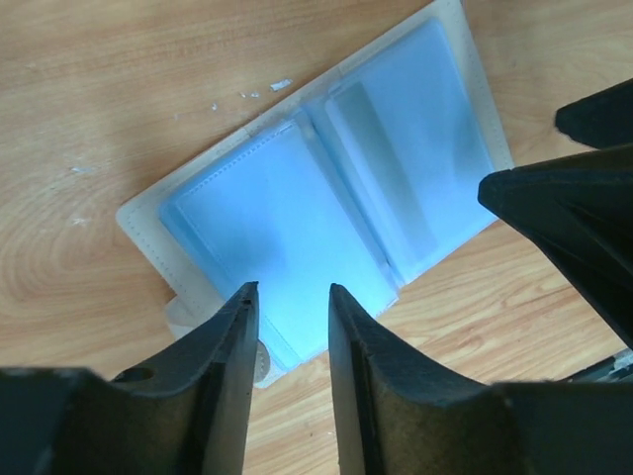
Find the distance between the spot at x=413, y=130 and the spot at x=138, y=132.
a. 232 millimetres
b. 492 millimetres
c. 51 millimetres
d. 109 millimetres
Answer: d
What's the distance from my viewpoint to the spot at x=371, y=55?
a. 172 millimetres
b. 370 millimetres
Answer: a
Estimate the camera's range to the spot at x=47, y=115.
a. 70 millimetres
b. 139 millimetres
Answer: b
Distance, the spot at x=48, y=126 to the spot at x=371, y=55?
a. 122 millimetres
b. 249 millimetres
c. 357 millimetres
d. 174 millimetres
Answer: a
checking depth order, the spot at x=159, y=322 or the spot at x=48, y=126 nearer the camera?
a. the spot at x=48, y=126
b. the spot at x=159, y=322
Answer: a
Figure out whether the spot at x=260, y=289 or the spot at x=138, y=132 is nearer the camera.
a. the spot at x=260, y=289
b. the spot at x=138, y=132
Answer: b
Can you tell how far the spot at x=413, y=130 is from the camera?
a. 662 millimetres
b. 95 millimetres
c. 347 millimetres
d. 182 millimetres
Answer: d
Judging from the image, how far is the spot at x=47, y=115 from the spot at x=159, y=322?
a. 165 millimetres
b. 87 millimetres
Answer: b
